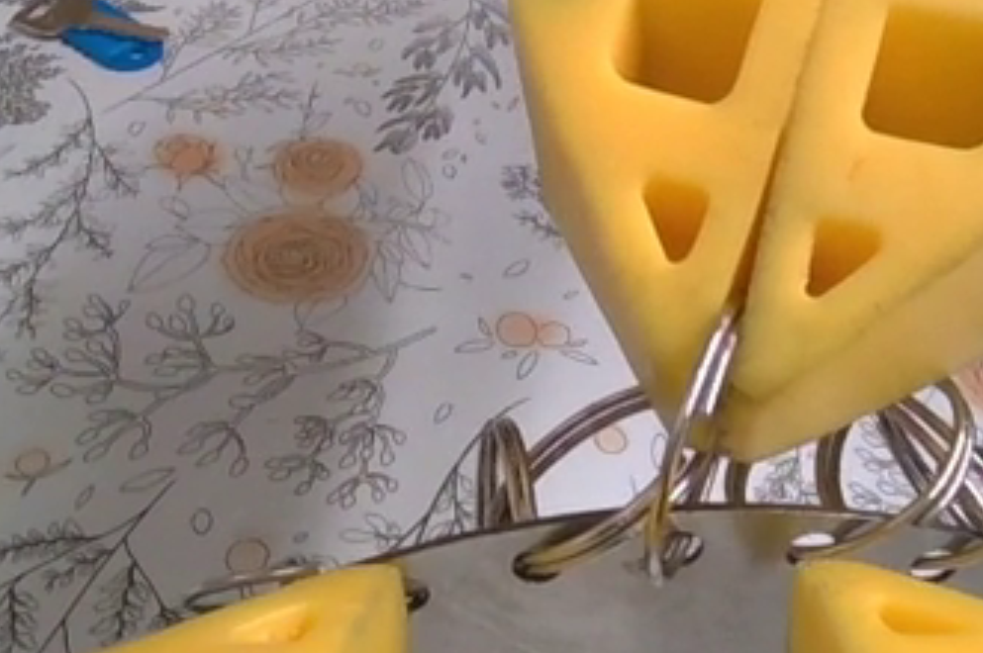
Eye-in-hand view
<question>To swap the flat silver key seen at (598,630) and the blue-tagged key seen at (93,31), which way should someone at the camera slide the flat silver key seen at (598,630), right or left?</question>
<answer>Left</answer>
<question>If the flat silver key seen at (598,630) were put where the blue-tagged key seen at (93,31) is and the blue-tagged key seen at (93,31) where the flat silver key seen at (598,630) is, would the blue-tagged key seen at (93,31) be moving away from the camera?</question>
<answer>No</answer>
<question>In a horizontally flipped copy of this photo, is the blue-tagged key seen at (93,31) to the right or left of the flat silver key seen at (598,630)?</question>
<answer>Right</answer>
